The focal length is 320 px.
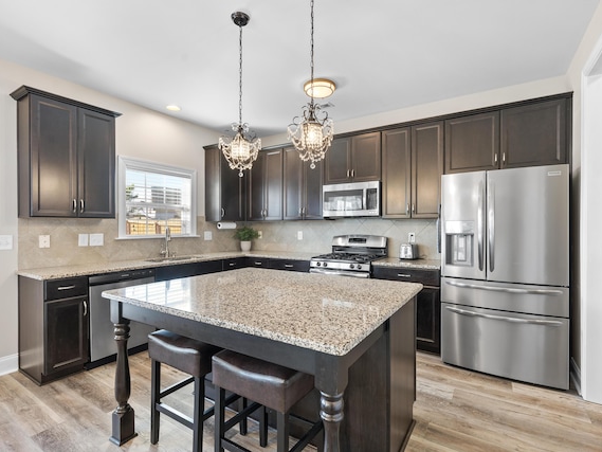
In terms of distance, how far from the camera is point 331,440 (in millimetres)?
1216

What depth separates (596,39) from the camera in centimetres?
214

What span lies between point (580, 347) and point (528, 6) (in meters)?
2.49

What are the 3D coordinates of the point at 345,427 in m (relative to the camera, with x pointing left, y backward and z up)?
(-0.23, -1.70, -1.06)

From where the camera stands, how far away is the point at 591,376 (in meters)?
2.34

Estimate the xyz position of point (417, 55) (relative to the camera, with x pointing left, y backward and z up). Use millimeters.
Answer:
(-968, -2666, 1415)

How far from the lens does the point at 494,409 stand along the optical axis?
7.39 feet

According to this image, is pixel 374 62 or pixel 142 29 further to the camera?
pixel 374 62

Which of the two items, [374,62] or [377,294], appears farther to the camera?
[374,62]

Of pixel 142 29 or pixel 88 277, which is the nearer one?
pixel 142 29

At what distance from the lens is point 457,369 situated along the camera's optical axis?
2882 mm

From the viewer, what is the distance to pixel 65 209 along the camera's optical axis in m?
2.94

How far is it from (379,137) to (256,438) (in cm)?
317

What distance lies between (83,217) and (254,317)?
2.57m

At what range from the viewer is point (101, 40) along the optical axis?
8.09 feet

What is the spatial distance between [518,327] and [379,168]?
2073 millimetres

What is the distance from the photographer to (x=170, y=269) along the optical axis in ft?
11.3

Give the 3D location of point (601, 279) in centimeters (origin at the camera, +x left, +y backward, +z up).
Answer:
(-215, -228, -39)

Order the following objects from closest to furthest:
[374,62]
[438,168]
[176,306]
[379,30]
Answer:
[176,306], [379,30], [374,62], [438,168]

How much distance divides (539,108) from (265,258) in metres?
3.34

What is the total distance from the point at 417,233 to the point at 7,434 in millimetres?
3862

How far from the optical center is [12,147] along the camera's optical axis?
2.84m

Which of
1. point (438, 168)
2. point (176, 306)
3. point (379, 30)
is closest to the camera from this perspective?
point (176, 306)
